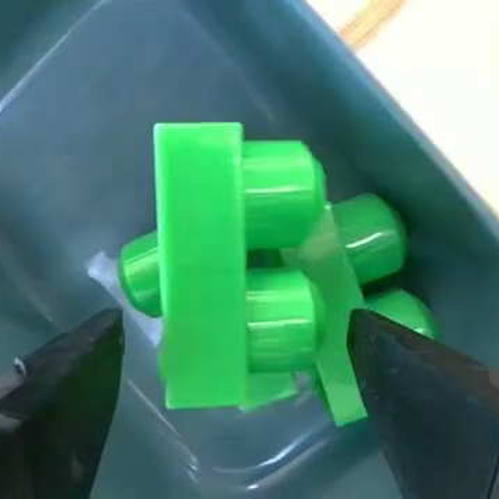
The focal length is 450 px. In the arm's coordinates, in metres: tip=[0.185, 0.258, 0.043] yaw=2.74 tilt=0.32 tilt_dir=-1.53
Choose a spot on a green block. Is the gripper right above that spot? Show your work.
Green block: pixel (201, 264)
Where the gripper would land: (246, 332)
Gap right in the image ≈ -0.008 m
Gap up in the image ≈ 0.017 m
Image right, in the arm's axes = (cos(yaw), sin(yaw)) = (cos(2.74), sin(2.74)) = (-0.920, 0.391)
Image up, in the arm's axes = (-sin(yaw), cos(yaw)) = (-0.391, -0.920)
Move = gap right · image right + gap up · image up = -0.008 · (-0.920, 0.391) + 0.017 · (-0.391, -0.920) = (0.001, -0.019) m
Goal = tip + move = (0.185, 0.258) + (0.001, -0.019) = (0.186, 0.239) m
Distance to move = √(0.001² + (-0.019)²) = 0.019 m
Lined up (within 0.02 m)? 0.019 < 0.02, so yes
